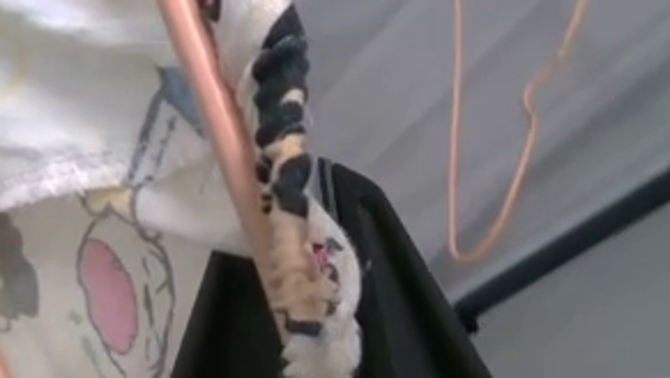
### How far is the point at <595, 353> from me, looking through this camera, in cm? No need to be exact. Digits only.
133

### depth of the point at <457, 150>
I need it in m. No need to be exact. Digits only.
1.31

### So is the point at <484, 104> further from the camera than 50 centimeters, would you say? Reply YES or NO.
YES

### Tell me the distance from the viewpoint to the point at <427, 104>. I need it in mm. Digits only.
1317

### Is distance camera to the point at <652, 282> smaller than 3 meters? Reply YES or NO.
YES

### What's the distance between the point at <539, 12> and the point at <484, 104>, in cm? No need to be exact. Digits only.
17

